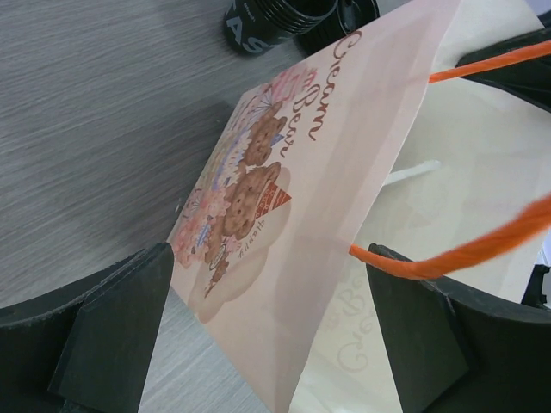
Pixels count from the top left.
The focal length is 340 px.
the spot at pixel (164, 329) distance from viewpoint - 34 cm
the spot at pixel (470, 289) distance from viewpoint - 9 cm
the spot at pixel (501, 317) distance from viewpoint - 7 cm
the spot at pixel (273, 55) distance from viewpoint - 44 cm
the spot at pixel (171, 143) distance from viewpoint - 36 cm
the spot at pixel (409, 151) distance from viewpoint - 24 cm
